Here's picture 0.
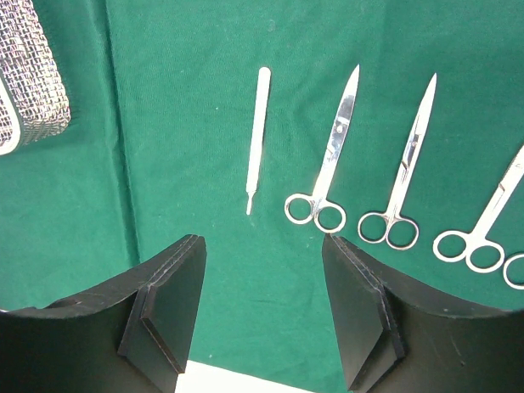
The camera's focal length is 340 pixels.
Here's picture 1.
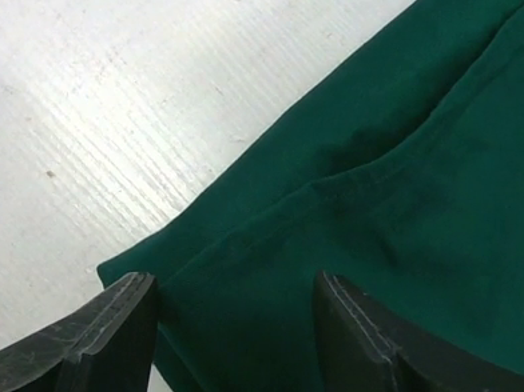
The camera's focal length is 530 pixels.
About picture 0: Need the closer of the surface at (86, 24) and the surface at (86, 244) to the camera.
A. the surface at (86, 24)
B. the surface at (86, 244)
A
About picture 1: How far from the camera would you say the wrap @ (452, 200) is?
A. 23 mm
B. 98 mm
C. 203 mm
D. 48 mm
C
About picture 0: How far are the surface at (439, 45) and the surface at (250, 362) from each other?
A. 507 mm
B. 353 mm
B
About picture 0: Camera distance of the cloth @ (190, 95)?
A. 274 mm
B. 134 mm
A
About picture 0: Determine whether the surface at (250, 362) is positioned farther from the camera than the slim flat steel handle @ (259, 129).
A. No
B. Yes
B
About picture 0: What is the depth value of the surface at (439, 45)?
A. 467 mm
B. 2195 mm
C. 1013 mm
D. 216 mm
D
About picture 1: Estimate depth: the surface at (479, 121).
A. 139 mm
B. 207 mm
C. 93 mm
B
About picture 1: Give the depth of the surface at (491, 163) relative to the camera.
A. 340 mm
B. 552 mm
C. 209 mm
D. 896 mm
C
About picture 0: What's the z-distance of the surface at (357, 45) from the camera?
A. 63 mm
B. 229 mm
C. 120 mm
B
